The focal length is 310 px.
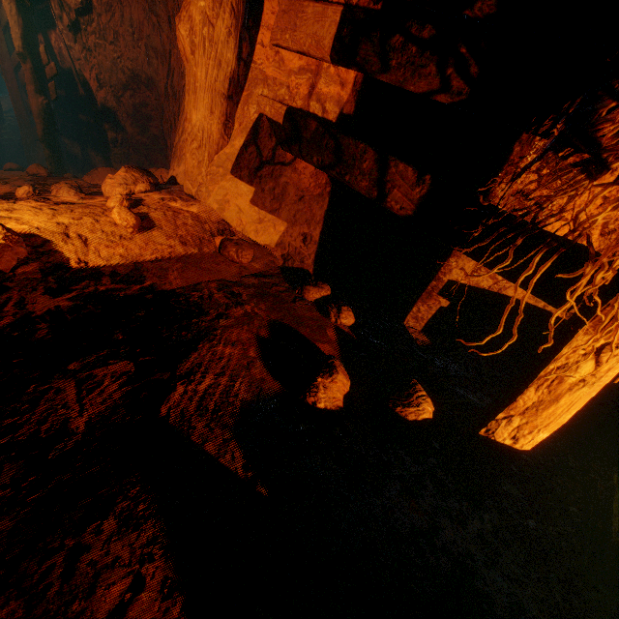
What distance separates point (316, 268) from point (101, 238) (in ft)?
4.73

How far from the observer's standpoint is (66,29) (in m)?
5.14

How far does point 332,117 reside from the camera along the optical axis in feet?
6.63

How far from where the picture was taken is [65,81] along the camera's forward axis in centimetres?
636

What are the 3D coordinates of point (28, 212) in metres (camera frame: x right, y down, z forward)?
(-1.72, -0.60, 1.90)

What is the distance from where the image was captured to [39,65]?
17.1 feet

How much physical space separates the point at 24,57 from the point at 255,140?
593 centimetres

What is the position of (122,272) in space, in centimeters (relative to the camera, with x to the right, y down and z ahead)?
(-110, -22, 182)

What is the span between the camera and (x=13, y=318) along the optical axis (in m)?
1.43

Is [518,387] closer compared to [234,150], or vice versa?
[518,387]

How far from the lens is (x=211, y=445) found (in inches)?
46.9

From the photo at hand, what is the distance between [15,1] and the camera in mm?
4816

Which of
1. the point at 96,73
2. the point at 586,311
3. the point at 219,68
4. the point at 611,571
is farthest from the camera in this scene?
the point at 96,73

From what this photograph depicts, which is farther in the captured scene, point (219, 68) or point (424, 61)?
point (219, 68)

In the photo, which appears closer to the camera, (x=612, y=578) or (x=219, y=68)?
(x=612, y=578)

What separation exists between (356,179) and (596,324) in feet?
4.29

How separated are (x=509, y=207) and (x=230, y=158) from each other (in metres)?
1.87

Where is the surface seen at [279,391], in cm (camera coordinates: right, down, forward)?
(-15, 40, 152)

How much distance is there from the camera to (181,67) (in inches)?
132

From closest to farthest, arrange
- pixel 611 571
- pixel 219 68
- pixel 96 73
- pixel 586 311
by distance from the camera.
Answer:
pixel 586 311 → pixel 611 571 → pixel 219 68 → pixel 96 73

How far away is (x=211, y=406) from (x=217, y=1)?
2286 millimetres

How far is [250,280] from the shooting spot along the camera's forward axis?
2193mm

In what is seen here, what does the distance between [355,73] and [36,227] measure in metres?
2.07
